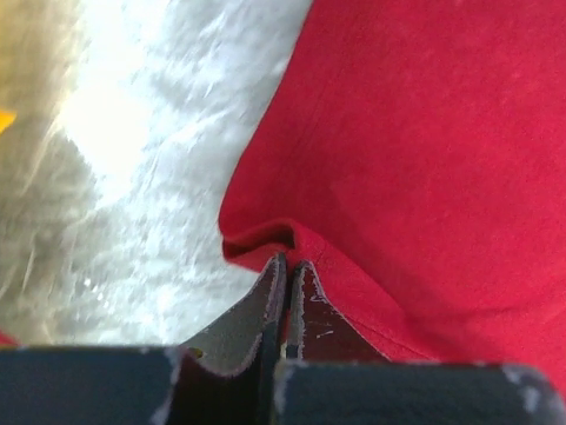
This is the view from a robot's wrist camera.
Work out how far the spot at pixel column 386, row 301 is from the camera's viewpoint. Answer: 0.232 metres
The spot at pixel column 114, row 119 is how far from the camera? Answer: 0.168 metres
Estimate the true distance between the spot at pixel column 488, row 118 and the spot at pixel column 346, row 59. Answer: 0.071 metres
Need depth of the spot at pixel column 50, row 230 from the camera. Answer: 0.183 metres
Range to the spot at pixel column 346, row 59? Answer: 0.174 metres
distance the spot at pixel column 386, row 301 and the spot at pixel column 50, row 230 Answer: 0.156 metres
Who's closer to the camera, the spot at pixel column 488, row 118 or the spot at pixel column 235, row 65? Answer: the spot at pixel column 235, row 65
